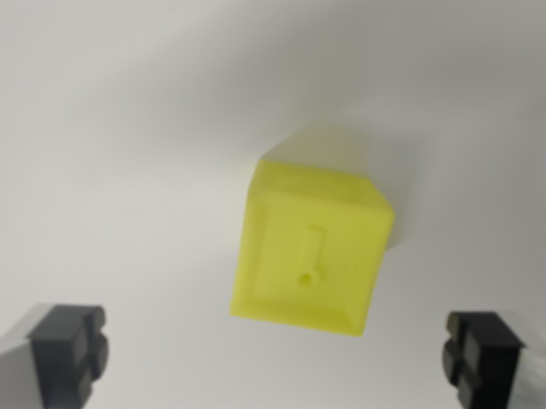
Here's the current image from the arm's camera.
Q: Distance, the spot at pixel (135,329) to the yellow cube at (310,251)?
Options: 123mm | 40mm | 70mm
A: 123mm
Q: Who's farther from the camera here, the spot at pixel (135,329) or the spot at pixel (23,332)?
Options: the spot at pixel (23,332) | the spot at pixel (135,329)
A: the spot at pixel (135,329)
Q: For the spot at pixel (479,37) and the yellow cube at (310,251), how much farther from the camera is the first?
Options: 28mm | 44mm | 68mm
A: 28mm
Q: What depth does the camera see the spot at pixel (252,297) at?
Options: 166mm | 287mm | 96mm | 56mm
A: 166mm
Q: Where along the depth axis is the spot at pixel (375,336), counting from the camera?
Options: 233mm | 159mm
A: 233mm
